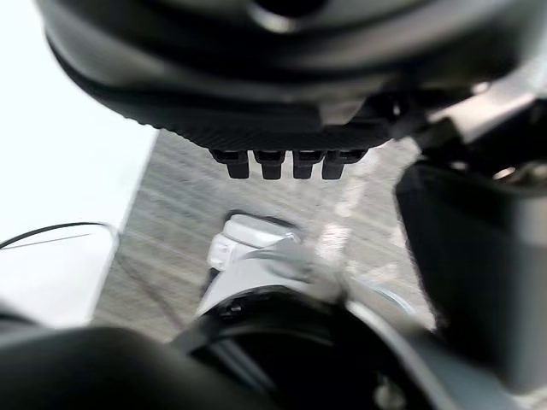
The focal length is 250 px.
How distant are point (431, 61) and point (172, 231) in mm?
682

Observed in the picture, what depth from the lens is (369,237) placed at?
64.1cm

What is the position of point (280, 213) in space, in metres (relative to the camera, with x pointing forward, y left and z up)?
(0.638, 0.014, 0.009)

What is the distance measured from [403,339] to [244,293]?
2.42 inches

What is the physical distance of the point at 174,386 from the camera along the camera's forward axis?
0.131 feet

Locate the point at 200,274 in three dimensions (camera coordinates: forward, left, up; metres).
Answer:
(0.655, 0.222, -0.147)

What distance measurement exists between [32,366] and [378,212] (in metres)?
0.652

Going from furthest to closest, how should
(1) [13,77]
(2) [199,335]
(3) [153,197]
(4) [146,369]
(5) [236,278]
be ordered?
(3) [153,197] → (1) [13,77] → (5) [236,278] → (2) [199,335] → (4) [146,369]

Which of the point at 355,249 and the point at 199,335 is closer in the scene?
the point at 199,335

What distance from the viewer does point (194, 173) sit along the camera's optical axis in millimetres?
630

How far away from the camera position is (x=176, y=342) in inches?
2.51

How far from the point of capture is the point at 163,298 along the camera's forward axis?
0.663m

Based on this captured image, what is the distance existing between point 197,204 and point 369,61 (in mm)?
641

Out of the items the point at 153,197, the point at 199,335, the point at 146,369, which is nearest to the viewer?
the point at 146,369

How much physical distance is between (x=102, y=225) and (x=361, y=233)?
1.924 ft

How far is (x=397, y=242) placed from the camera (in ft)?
2.107

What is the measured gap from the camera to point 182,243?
647 millimetres

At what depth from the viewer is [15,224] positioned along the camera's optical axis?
352mm

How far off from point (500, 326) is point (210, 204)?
0.636 metres

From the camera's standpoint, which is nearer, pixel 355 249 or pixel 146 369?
pixel 146 369

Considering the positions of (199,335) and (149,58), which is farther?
(199,335)

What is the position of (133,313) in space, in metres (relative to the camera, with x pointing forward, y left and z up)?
(0.669, 0.402, -0.251)

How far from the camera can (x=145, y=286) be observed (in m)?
0.661
